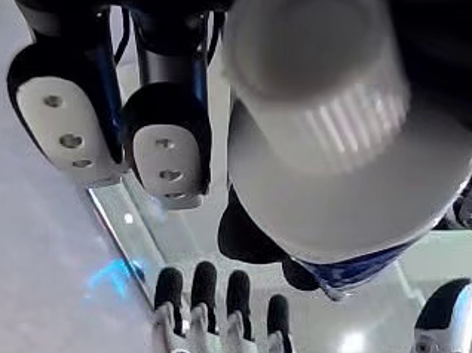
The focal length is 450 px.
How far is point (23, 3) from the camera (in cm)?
7.9
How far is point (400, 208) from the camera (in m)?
0.079
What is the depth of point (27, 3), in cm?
7.8
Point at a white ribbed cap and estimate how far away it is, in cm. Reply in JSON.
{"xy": [313, 66], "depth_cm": 6.1}
